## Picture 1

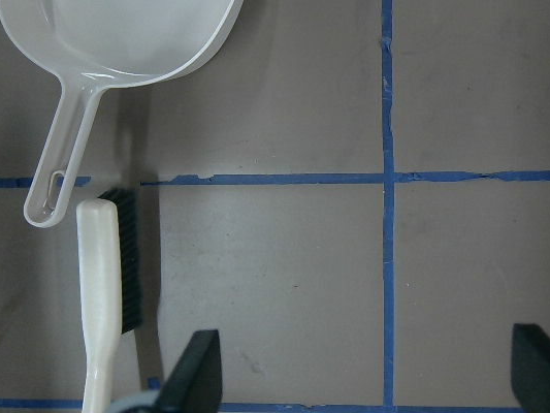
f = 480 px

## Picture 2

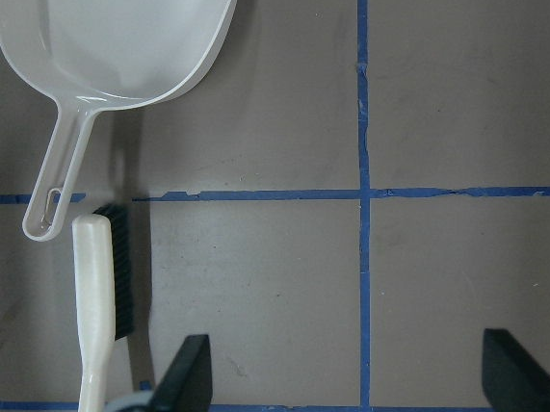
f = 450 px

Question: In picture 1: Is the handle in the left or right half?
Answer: left

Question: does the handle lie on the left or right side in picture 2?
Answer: left

